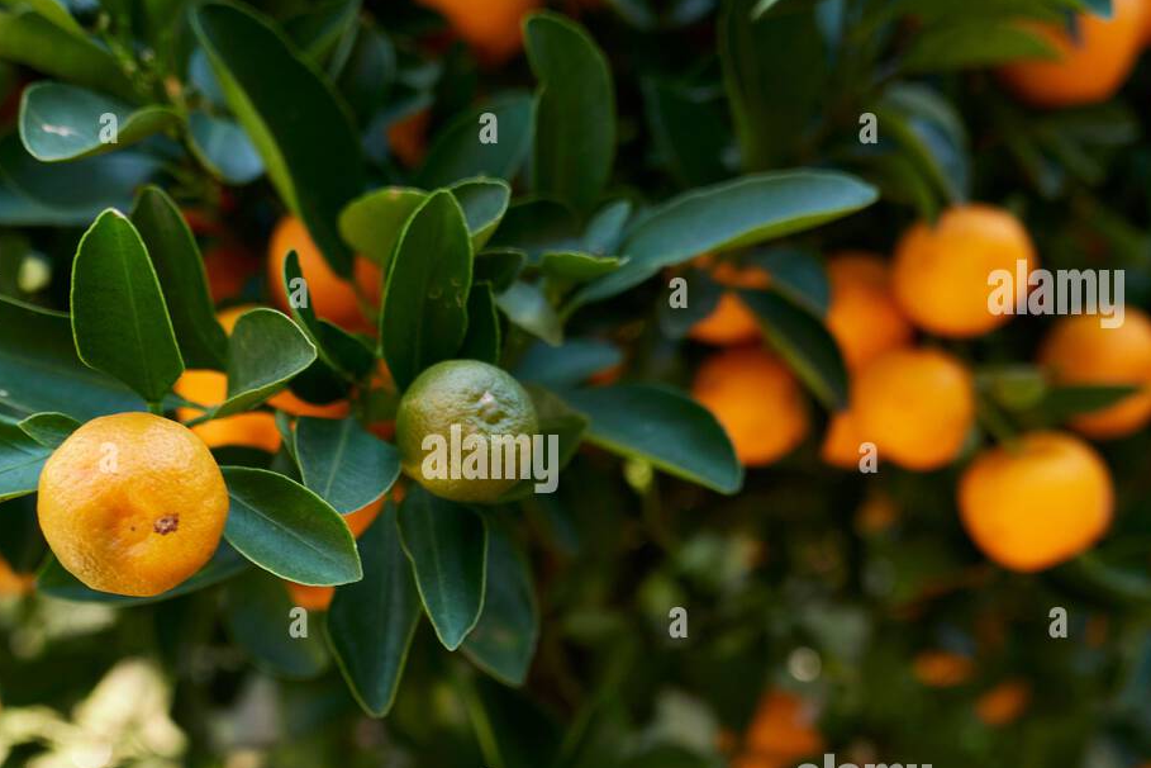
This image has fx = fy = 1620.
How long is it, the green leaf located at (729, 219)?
7.8 cm
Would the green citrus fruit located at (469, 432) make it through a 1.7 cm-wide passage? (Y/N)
N
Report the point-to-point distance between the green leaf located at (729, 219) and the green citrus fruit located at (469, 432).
10.1 cm
